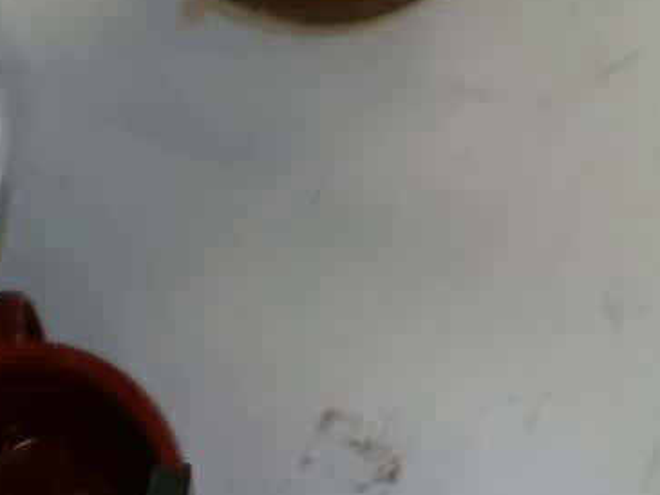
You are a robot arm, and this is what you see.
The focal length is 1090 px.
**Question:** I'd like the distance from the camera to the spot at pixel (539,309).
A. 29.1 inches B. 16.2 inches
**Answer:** B. 16.2 inches

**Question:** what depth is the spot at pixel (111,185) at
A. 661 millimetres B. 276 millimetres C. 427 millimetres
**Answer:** C. 427 millimetres

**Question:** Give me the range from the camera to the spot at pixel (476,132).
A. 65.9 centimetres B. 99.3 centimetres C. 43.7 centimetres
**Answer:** C. 43.7 centimetres

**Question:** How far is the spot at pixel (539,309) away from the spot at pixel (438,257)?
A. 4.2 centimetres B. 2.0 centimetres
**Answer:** A. 4.2 centimetres

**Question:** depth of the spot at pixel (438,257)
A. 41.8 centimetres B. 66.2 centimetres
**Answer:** A. 41.8 centimetres

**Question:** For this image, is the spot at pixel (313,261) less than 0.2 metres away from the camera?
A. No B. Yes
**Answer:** A. No

